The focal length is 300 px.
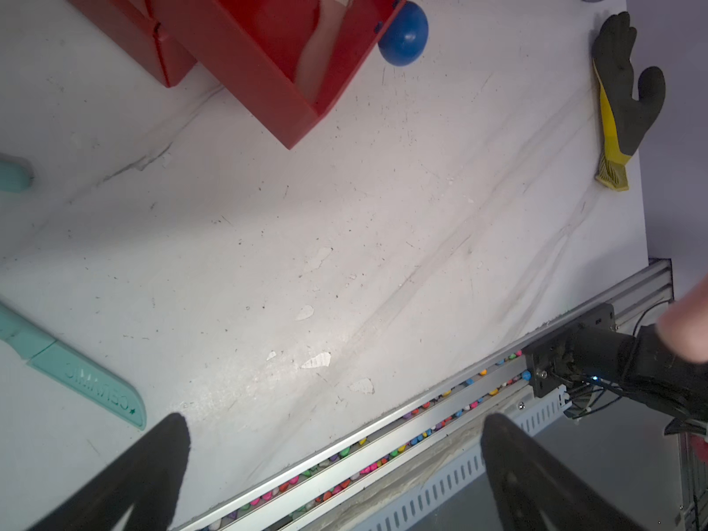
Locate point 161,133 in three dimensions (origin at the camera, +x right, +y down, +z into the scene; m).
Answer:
(-0.147, -0.094, 0.219)

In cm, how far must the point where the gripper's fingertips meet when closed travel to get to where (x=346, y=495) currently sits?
26.8

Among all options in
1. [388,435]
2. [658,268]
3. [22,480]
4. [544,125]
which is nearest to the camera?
[22,480]

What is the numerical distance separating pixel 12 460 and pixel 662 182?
0.89m

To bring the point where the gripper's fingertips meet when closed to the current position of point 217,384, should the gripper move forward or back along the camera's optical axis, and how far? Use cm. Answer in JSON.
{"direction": "forward", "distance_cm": 14.9}

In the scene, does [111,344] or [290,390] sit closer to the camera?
[111,344]

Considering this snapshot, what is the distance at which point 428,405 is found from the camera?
1.161 feet

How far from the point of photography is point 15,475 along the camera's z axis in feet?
0.63

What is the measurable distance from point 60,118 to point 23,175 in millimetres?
43

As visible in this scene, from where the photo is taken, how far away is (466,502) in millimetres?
375

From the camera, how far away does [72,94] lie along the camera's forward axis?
0.639 feet

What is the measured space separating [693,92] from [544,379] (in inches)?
19.33

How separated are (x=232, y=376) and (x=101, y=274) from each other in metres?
0.12

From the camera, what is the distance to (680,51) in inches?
19.35

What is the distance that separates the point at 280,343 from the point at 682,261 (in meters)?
0.73

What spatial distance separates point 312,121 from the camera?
0.14 meters

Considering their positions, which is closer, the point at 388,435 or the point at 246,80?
the point at 246,80

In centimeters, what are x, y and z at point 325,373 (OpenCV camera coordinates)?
(-2.8, 9.7, 28.7)

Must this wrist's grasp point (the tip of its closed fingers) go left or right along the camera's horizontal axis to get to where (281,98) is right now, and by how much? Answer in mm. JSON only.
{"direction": "left", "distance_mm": 30}

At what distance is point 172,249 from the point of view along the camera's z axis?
8.89 inches

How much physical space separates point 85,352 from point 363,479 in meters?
0.27

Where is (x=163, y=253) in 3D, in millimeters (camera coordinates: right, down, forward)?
(-148, -9, 223)

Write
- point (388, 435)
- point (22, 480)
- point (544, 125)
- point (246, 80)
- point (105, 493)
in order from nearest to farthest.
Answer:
point (105, 493) < point (246, 80) < point (22, 480) < point (388, 435) < point (544, 125)

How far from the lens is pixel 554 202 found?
0.43 m

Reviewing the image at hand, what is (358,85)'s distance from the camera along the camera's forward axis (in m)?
0.29

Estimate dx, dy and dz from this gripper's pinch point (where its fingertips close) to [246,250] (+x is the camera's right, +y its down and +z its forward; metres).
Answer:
(-0.087, -0.061, 0.154)
